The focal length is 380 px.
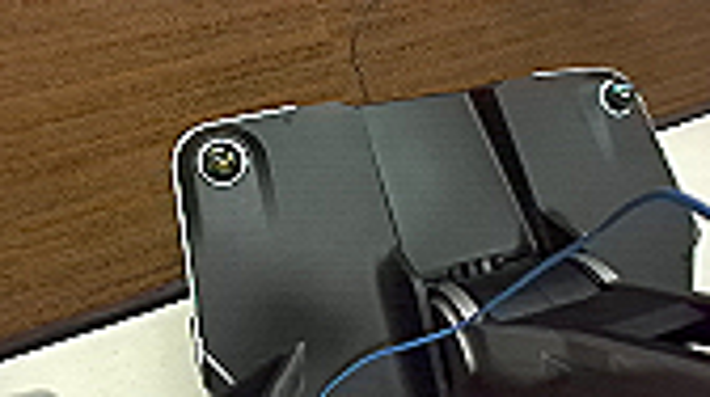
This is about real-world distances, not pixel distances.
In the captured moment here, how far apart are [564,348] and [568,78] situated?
435 millimetres

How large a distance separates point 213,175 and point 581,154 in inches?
18.66

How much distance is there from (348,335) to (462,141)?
0.294 meters

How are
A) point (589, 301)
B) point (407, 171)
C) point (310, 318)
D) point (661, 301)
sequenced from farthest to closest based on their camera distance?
1. point (407, 171)
2. point (310, 318)
3. point (589, 301)
4. point (661, 301)

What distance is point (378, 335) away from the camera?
1.347ft

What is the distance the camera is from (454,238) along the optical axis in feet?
1.584

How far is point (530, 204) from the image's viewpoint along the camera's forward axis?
1.627 feet

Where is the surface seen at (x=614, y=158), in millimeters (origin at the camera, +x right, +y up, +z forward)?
(360, 56, 530)

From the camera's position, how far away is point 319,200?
441 millimetres

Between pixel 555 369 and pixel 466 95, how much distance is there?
39.5cm

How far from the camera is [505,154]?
51.8cm

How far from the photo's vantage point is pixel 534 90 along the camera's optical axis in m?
0.530

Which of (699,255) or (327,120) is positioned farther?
(699,255)

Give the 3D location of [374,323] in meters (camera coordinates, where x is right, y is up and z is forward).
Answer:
(0.021, -0.134, 0.414)

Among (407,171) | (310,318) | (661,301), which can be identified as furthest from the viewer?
(407,171)

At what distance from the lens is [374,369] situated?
399 mm

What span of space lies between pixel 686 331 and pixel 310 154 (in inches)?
14.59

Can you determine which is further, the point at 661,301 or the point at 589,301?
the point at 589,301

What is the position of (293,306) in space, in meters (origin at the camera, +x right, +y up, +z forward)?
(-0.065, -0.115, 0.409)

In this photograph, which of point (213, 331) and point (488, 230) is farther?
point (488, 230)

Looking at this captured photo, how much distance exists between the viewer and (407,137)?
0.505 metres

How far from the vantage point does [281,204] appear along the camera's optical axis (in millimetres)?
433

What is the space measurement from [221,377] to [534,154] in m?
0.457
